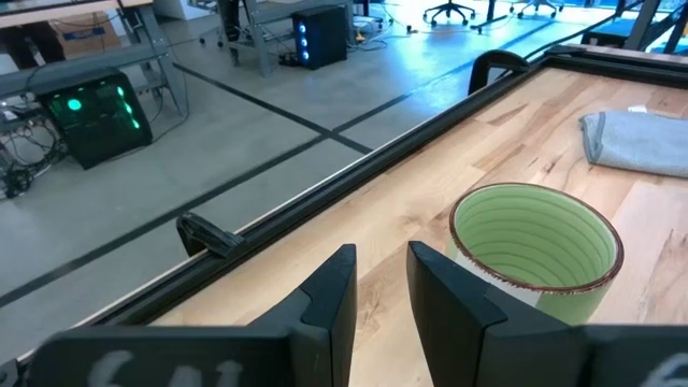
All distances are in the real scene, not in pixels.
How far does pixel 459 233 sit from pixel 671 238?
0.842 ft

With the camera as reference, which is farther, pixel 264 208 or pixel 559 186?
pixel 264 208

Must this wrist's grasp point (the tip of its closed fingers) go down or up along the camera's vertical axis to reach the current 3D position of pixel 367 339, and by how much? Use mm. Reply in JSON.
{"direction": "down", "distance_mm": 87}

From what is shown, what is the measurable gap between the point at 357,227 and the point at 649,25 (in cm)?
218.5

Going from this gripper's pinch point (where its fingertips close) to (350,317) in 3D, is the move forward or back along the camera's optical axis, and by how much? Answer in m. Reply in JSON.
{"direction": "back", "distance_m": 0.028}

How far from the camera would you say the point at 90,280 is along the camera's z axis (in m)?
1.431

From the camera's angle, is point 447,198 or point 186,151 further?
point 186,151

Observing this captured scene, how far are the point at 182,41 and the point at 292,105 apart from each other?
281.3 cm

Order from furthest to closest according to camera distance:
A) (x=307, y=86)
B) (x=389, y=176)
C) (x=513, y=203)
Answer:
(x=307, y=86) > (x=389, y=176) > (x=513, y=203)

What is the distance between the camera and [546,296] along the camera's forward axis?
161 millimetres

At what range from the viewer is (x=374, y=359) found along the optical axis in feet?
0.810

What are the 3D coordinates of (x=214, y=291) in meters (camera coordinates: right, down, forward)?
(-0.116, 0.082, 0.302)

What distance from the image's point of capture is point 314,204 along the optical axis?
37.7 centimetres

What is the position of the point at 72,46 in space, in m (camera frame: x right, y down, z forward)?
(-2.113, -1.155, 2.648)

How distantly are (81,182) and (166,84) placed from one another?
0.978 meters

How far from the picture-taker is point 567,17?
4.221 m

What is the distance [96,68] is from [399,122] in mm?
1909

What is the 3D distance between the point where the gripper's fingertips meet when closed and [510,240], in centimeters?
16.4

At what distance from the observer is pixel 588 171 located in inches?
16.05

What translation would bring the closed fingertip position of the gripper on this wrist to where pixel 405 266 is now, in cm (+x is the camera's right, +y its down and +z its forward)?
(4.2, 4.3, 20.3)

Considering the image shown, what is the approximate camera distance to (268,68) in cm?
324.6

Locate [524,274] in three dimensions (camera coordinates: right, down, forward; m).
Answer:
(0.124, 0.054, 0.243)

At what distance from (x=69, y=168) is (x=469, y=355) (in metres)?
2.778

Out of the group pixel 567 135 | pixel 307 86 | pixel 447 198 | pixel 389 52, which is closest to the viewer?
pixel 447 198

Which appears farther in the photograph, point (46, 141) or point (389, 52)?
point (389, 52)

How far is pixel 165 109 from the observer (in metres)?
2.807

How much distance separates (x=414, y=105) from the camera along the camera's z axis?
2.533 metres
